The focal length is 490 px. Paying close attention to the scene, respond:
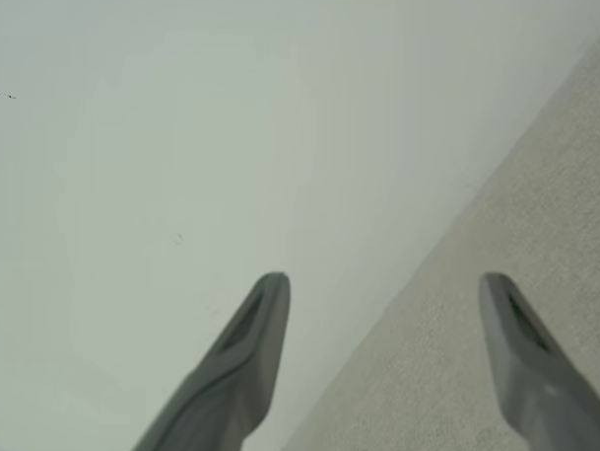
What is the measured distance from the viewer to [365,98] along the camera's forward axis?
570 millimetres

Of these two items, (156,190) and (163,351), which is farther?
(163,351)

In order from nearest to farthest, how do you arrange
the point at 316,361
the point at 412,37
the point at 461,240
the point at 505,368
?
the point at 505,368 < the point at 461,240 < the point at 412,37 < the point at 316,361

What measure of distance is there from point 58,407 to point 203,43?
0.738 metres

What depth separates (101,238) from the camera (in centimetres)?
73.8

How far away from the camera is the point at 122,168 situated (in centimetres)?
67.6

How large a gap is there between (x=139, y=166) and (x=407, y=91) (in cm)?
35.8

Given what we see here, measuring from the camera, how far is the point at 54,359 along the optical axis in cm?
88.1

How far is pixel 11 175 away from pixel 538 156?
0.675 meters

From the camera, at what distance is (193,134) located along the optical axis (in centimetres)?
63.5

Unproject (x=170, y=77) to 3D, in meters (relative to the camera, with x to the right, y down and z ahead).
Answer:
(-0.148, -0.173, 0.605)

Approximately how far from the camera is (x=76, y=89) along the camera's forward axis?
25.09 inches

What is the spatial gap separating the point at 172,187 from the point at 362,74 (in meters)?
0.293

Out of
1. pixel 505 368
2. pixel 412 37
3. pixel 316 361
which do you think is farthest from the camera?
pixel 316 361

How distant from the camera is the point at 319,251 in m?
0.679

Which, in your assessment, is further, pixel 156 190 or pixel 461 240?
pixel 156 190

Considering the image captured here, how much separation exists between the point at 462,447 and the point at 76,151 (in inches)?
23.98

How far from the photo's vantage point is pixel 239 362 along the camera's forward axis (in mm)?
83

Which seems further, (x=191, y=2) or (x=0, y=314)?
(x=0, y=314)

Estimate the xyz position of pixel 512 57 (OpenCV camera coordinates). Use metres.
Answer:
(0.236, -0.188, 0.515)

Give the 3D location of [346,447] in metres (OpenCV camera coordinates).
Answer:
(0.040, 0.195, 0.408)

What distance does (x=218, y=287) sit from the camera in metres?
0.743

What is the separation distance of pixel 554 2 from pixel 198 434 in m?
0.565
